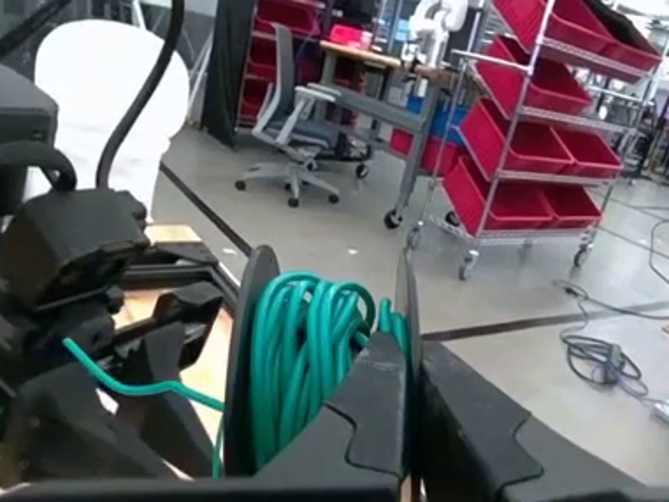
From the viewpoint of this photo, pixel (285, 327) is 11.4 centimetres away.
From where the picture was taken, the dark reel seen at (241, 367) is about 11.1 centimetres away.
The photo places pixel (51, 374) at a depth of 23.7 centimetres.
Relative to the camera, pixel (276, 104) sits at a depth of 354.7 centimetres.
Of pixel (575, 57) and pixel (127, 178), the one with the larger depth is pixel (575, 57).
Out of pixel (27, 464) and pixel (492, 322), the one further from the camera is pixel (492, 322).
